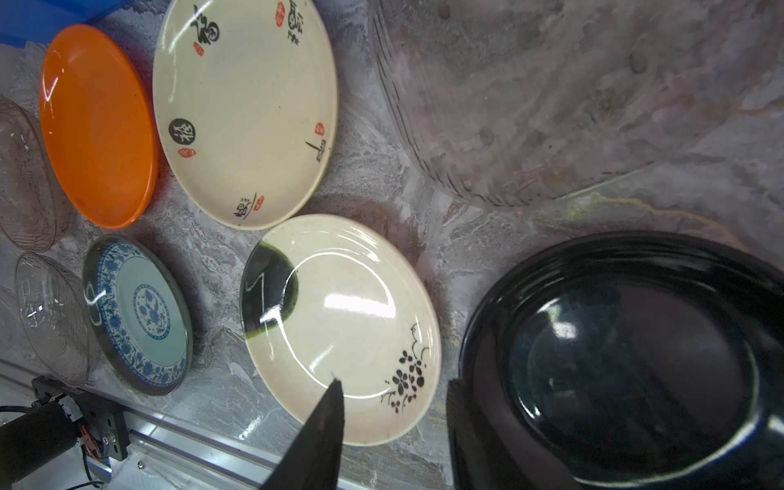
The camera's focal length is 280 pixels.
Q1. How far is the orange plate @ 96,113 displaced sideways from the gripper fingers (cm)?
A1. 26cm left

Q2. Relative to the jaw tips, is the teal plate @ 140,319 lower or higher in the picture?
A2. higher

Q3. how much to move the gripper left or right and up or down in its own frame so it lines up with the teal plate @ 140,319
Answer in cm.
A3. 26cm left, 11cm down

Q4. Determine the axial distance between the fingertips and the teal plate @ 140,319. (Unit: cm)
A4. 16cm

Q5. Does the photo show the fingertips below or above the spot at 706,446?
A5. above

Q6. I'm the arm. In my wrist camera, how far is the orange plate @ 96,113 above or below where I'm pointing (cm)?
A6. 7cm up

